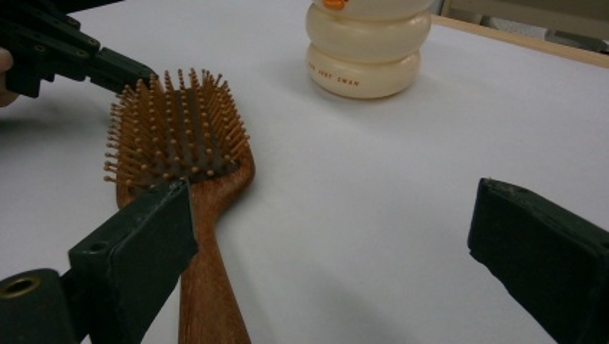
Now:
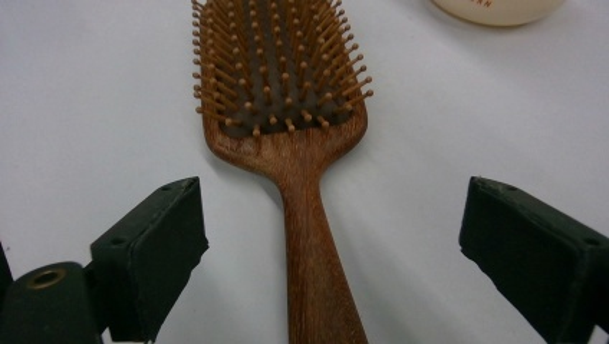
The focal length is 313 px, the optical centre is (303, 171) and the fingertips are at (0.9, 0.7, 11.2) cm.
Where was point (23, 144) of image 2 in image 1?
out of view
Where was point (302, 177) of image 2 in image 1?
[196, 218]
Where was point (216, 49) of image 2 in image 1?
[126, 133]
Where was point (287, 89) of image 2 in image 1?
[182, 153]
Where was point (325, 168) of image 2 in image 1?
[221, 212]
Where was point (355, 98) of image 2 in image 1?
[239, 151]
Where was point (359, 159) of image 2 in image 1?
[254, 203]
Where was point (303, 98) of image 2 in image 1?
[196, 158]
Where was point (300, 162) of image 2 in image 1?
[195, 207]
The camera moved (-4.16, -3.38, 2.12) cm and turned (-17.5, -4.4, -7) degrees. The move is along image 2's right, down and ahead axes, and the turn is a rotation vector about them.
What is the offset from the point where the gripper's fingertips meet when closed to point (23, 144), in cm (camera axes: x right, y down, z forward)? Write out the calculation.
In image 1: out of view, so can't triangulate
Depth ≈ 16.0 cm
Right of the camera ≈ -14.5 cm
Down from the camera ≈ -1.4 cm
Offset = (right, down, depth) − fingertips = (-14.5, -1.4, 16.0) − (0.9, 0.7, 11.2) = (-15.4, -2.1, 4.8) cm
Between the fingers? no
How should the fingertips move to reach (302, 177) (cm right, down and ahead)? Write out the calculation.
In image 1: (196, 218)
Lens distortion: small
Corrected for the turn = (196, 218) rotated by (17.5, 4.4, 7) degrees = (223, 110)
Disparity in x = 223 − 302 = -79 px
Pixels from centre = 223 − 303 = -80 px
Depth = (focal length × move right − pixels from centre × move ahead) ÷ disparity = (313 × (-4.16) − (-80) × 2.12) ÷ (-79) = (-1302.08 − (-169.6)) ÷ (-79) = -1132.48 ÷ (-79) = 14.3 cm
Right of the camera = (x − centre x) × depth ÷ focal length = (302 − 303) × 14.3 ÷ 313 = 0.0 cm
Down from the camera = (y − centre y) × depth ÷ focal length = (177 − 171) × 14.3 ÷ 313 = 0.3 cm
Offset = (right, down, depth) − fingertips = (0.0, 0.3, 14.3) − (0.9, 0.7, 11.2) = (-0.9, -0.4, 3.1) cm
Between the fingers? no
